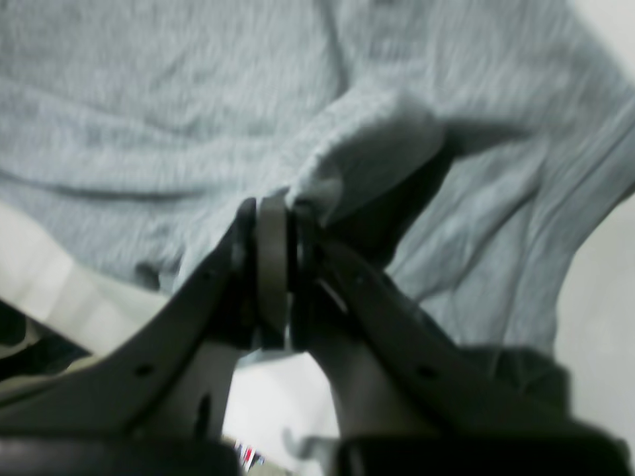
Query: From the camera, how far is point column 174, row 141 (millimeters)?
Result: 243 millimeters
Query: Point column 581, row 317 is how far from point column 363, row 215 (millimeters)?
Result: 122 millimeters
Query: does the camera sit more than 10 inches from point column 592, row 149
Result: no
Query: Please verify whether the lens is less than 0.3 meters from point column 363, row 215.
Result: yes
